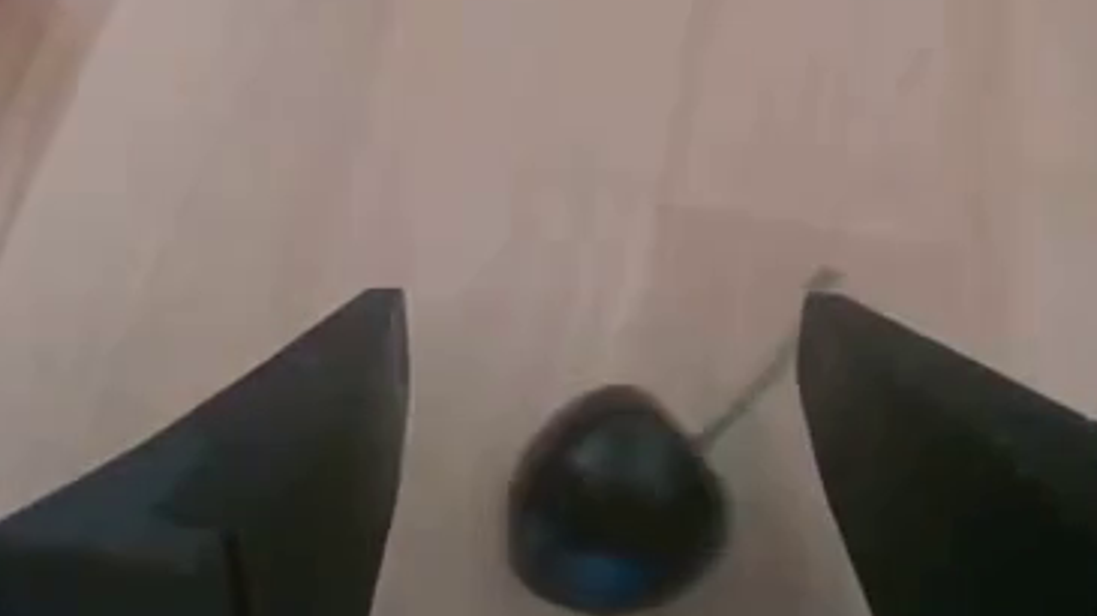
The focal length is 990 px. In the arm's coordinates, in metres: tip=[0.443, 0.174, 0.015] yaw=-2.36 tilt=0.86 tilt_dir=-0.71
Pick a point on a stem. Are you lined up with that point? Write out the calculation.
Stem: at (749, 395)
Spot straight below the gripper: (610, 380)
Offset right in the image ≈ 0.018 m
Offset up in the image ≈ 0.002 m
Image right, in the arm's axes = (cos(yaw), sin(yaw)) = (cos(-2.36), sin(-2.36)) = (-0.710, -0.704)
Image up, in the arm's axes = (-sin(yaw), cos(yaw)) = (0.704, -0.710)
Move = offset right × image right + offset up × image up = 0.018 × (-0.710, -0.704) + 0.002 × (0.704, -0.710) = (-0.011, -0.014) m
Goal = tip + move = (0.443, 0.174) + (-0.011, -0.014) = (0.432, 0.160) m
Distance to move = √((-0.011)² + (-0.014)²) = 0.018 m
Lined up (within 0.02 m)? 0.018 < 0.02, so yes
